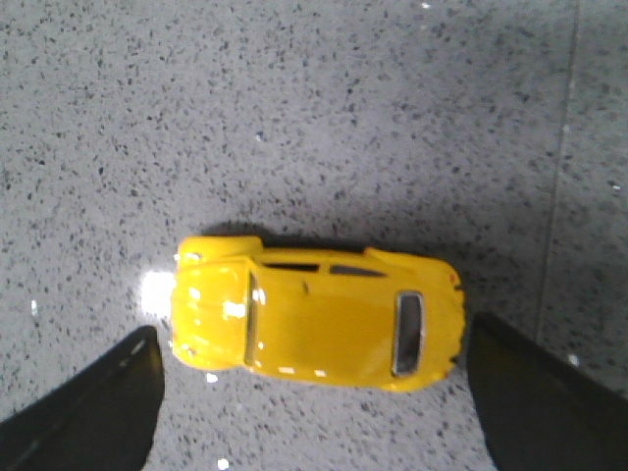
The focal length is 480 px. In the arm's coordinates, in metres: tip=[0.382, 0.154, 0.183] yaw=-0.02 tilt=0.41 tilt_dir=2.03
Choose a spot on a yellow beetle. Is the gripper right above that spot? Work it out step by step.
Yellow beetle: pixel (371, 318)
Where the gripper would land: (343, 328)
Error right in the picture ~ 0.009 m
Error up in the picture ~ 0.003 m
Picture right, in the arm's axes = (cos(yaw), sin(yaw)) = (cos(-0.02), sin(-0.02)) = (1.000, -0.020)
Picture up, in the arm's axes = (-sin(yaw), cos(yaw)) = (0.020, 1.000)
Move = error right * picture right + error up * picture up = 0.009 * (1.000, -0.020) + 0.003 * (0.020, 1.000) = (0.009, 0.003) m
Target = tip + move = (0.382, 0.154) + (0.009, 0.003) = (0.391, 0.157) m
Distance to move = sqrt(0.009**2 + 0.003**2) = 0.009 m
Lined up (within 0.02 m)? 0.009 < 0.02, so yes
